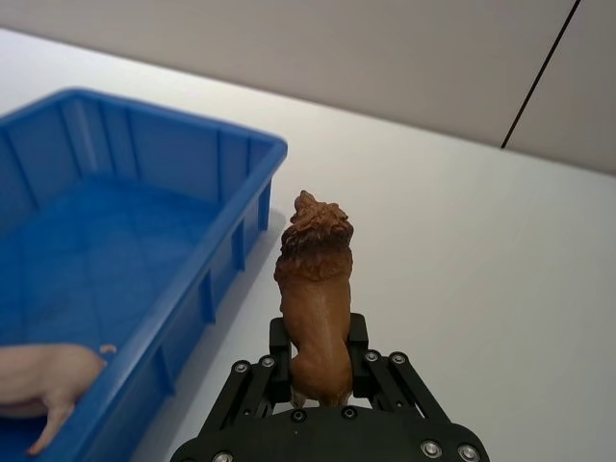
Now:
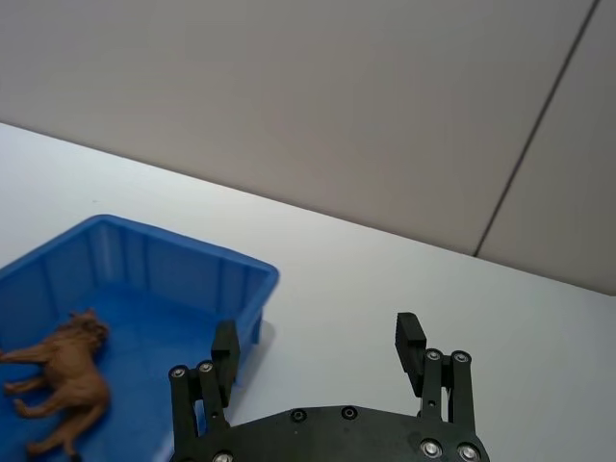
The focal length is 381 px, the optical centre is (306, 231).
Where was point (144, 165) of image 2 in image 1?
[129, 61]
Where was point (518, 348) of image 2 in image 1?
[552, 235]
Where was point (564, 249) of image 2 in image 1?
[605, 134]
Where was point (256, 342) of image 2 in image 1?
[264, 227]
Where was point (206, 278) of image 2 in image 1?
[202, 159]
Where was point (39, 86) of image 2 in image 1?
out of view
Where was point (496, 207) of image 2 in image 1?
[530, 87]
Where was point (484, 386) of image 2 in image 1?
[518, 271]
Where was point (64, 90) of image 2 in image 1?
out of view
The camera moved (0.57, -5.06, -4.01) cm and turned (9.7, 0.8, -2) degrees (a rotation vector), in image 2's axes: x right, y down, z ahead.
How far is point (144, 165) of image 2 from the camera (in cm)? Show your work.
Same point in image 1: (129, 61)
Lens distortion: small
Without the rotation = (129, 61) rotated by (-9.7, -0.8, 2) degrees = (138, 127)
Parallax in y = 127 - 165 = -38 px
Pixels from centre = 127 - 231 = -104 px
Depth = (focal length * move down - pixels from centre * move ahead) / parallax = (381 * (-5.06) - (-104) * (-4.01)) / (-38) = (-1927.86 - 417.04) / (-38) = -2344.9 / (-38) = 61.7 cm
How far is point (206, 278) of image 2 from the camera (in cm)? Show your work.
Same point in image 1: (202, 159)
Lens distortion: small
Without the rotation = (202, 159) rotated by (-9.7, -0.8, 2) degrees = (200, 221)
Parallax in y = 221 - 278 = -57 px
Pixels from centre = 221 - 231 = -10 px
Depth = (focal length * move down - pixels from centre * move ahead) / parallax = (381 * (-5.06) - (-10) * (-4.01)) / (-57) = (-1927.86 - 40.1) / (-57) = -1967.96 / (-57) = 34.5 cm
